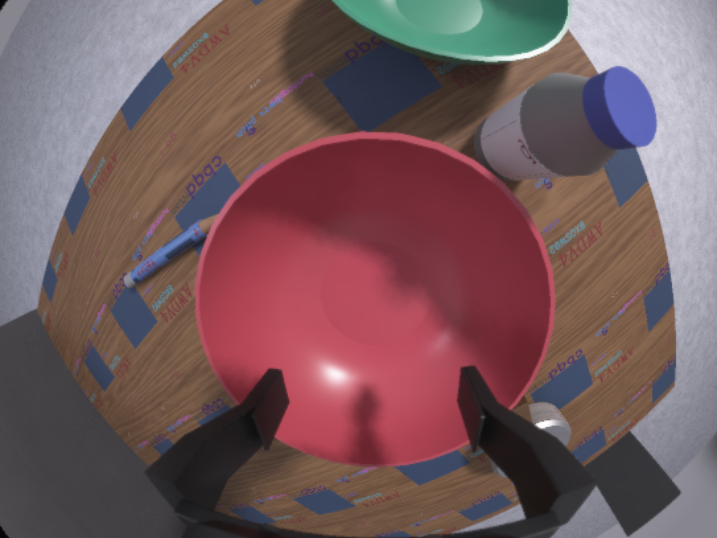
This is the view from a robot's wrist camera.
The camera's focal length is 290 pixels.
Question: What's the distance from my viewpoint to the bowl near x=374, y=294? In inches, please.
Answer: I'd estimate 7.8 inches.

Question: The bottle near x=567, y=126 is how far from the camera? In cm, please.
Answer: About 7.8 centimeters from the camera.

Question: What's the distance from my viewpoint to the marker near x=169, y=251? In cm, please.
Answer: Its depth is about 19.3 centimeters.

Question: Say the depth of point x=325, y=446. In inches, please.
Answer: Depth: 6.4 inches.

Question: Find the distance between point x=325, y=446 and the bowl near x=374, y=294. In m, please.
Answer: They're about 0.110 meters apart.

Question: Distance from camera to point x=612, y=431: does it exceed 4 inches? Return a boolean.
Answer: True

